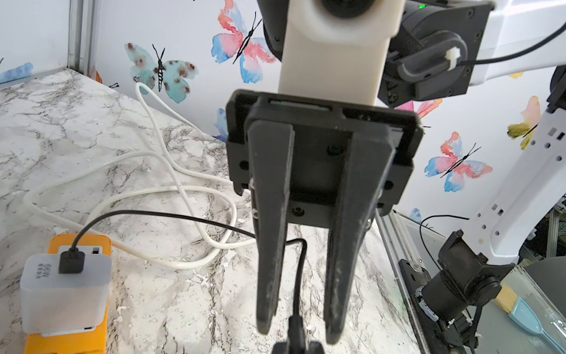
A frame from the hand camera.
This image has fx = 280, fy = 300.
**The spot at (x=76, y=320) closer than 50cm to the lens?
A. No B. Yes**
B.

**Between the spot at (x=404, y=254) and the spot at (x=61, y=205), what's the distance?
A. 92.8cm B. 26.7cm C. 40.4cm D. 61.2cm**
D.

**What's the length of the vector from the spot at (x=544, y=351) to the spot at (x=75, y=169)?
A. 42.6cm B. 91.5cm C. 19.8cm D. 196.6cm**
B.

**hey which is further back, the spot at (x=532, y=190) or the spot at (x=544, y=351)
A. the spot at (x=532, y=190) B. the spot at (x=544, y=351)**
B.

